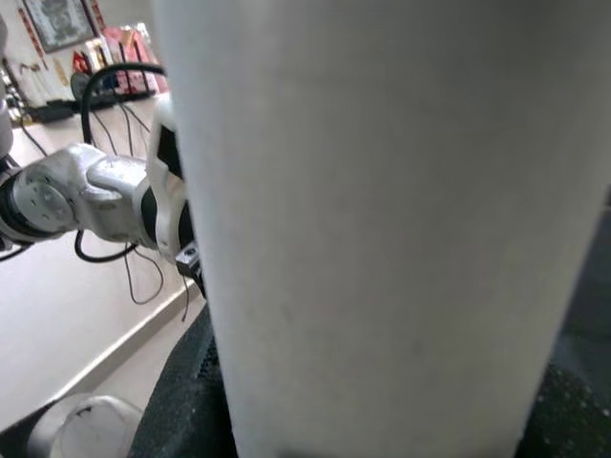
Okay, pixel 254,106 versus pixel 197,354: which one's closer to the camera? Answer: Pixel 254,106.
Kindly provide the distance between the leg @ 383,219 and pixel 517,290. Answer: 2.1 cm.
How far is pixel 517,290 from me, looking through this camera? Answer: 5.0 cm.
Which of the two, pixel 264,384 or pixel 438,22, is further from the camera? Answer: Pixel 264,384.
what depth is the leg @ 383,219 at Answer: 4.5 cm.
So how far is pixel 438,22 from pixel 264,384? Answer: 5.4 cm.
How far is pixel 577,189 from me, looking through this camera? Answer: 4.6 cm.
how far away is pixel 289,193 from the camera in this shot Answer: 4.7 cm.
